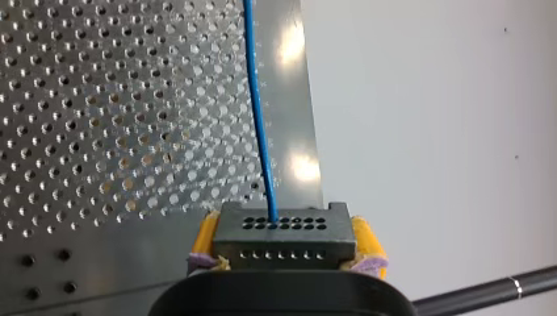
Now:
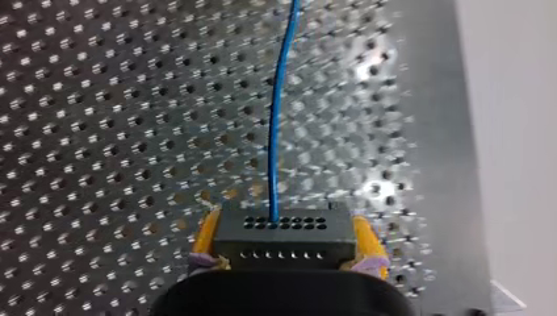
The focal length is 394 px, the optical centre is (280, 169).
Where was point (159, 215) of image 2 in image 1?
[59, 139]
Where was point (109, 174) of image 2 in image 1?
[14, 106]
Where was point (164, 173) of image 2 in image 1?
[62, 105]
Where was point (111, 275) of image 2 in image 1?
[19, 188]
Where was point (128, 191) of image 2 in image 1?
[30, 120]
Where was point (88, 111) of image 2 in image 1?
out of view
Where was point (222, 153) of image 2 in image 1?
[111, 89]
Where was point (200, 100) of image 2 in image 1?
[90, 46]
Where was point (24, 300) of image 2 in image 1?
out of view
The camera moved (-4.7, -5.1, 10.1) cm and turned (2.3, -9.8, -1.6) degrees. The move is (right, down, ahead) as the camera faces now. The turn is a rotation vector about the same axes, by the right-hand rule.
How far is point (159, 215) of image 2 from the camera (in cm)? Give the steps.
In image 1: (59, 139)
Lens distortion: small
Without the rotation = (59, 139) rotated by (-2.3, 9.8, 1.6) degrees = (142, 152)
Shift in y = 152 − 215 = -63 px
Pixels from centre = 152 − 169 = -17 px
Depth = (focal length × move down − pixels from centre × move ahead) / shift = (394 × (-5.1) − (-17) × 10.1) / (-63) = (-2009.4 − (-171.7)) / (-63) = -1837.7 / (-63) = 29.2 cm
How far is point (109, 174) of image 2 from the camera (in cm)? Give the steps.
In image 1: (14, 106)
Lens distortion: small
Without the rotation = (14, 106) rotated by (-2.3, 9.8, 1.6) degrees = (105, 121)
Shift in y = 121 − 174 = -53 px
Pixels from centre = 121 − 169 = -48 px
Depth = (focal length × move down − pixels from centre × move ahead) / shift = (394 × (-5.1) − (-48) × 10.1) / (-53) = (-2009.4 − (-484.8)) / (-53) = -1524.6 / (-53) = 28.8 cm
